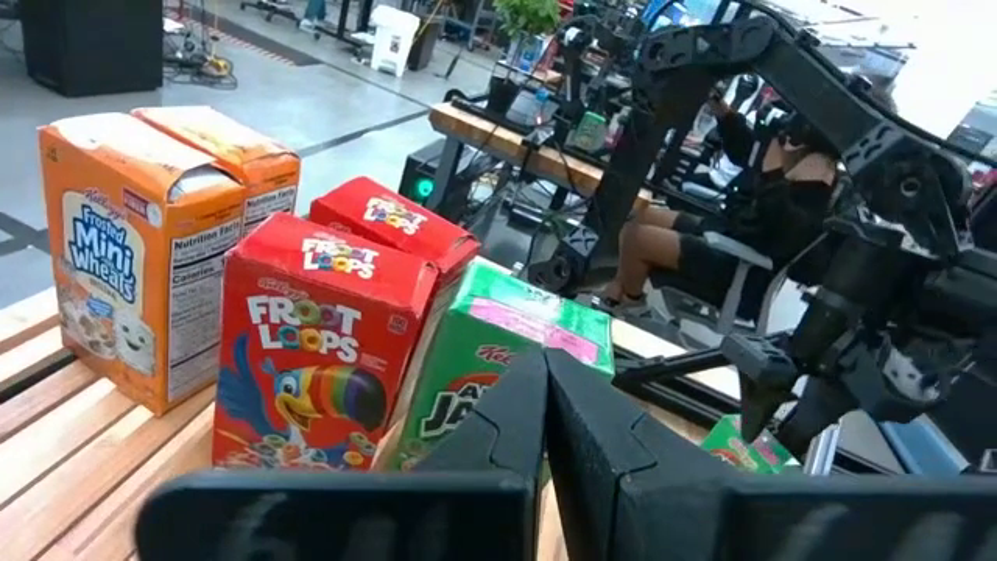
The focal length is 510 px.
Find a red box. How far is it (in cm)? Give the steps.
Pixel: (318, 351)
Opposite edges: (221, 337), (414, 351)
Span in the image = sqrt((414 - 221)^2 + (351 - 337)^2) = 194 px
True span: about 7.7 cm
Distance from the camera = focal length * true span / span in the image = 510 * 7.7 / 194 = 20.2 cm
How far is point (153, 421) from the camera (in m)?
0.243
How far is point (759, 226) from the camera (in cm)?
178.6
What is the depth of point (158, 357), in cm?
22.7
